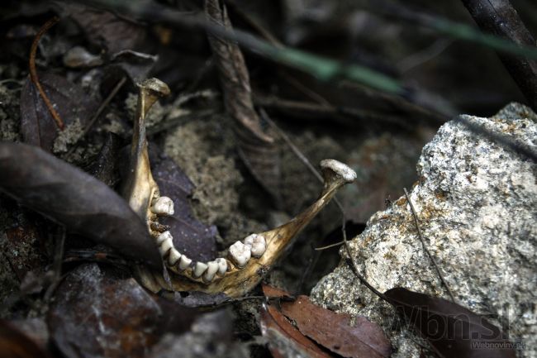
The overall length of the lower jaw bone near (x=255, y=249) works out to 11.0 cm.
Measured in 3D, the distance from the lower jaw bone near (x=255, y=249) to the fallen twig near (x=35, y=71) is 15.0 cm.
